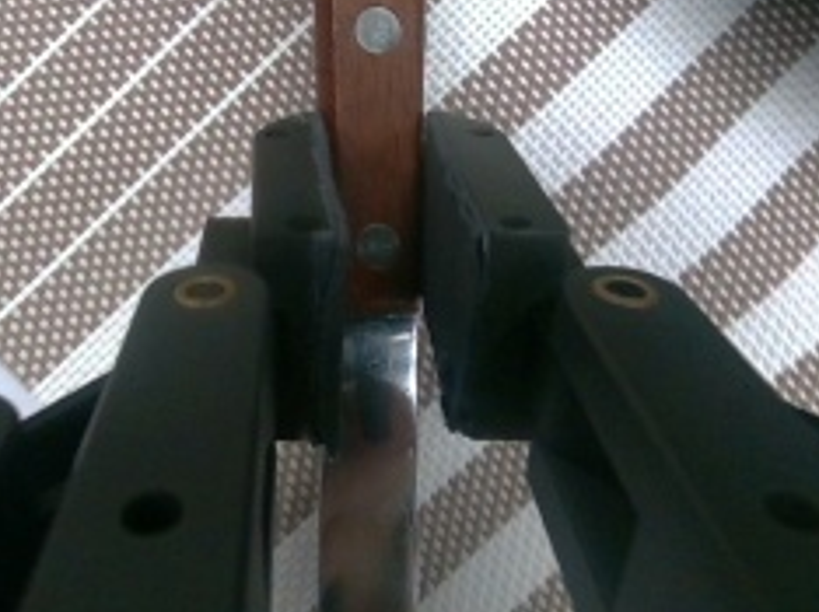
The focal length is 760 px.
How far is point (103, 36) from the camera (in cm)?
12.0
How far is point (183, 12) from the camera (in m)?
0.120
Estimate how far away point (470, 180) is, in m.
0.086
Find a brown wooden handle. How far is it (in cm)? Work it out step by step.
Pixel: (376, 194)
Endpoints: (320, 73), (421, 73)
Apparent size = 421 - 320 = 101 px
True size ≈ 1.3 cm
Depth = focal length * true size / apparent size = 760 * 1.3 / 101 = 9.8 cm
